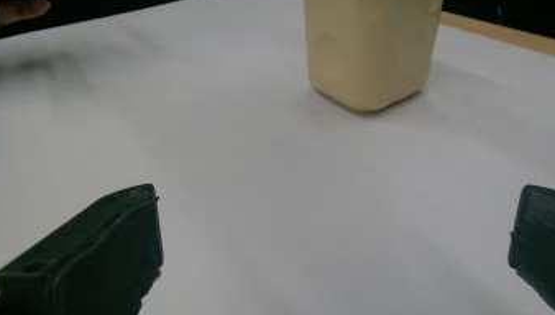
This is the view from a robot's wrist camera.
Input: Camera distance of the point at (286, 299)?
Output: 16.4 cm.
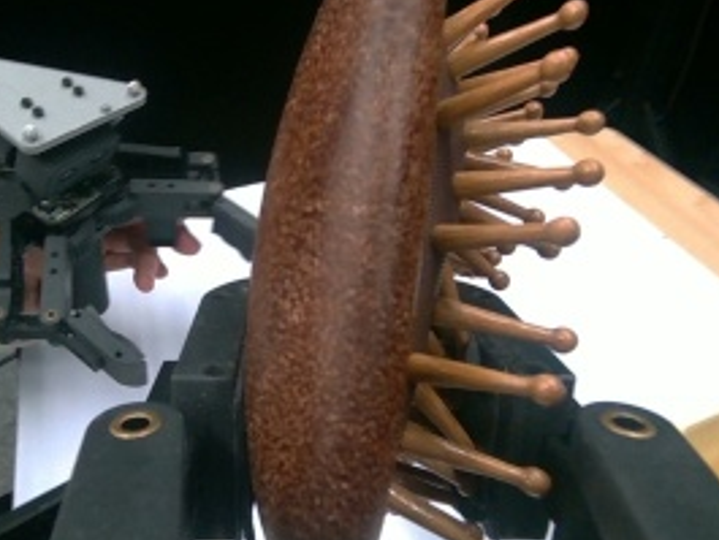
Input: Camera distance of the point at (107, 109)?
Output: 25.7 cm.
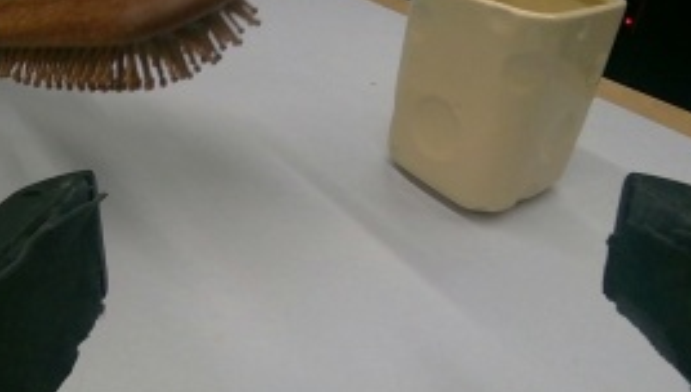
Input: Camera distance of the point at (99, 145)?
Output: 31.7 cm.
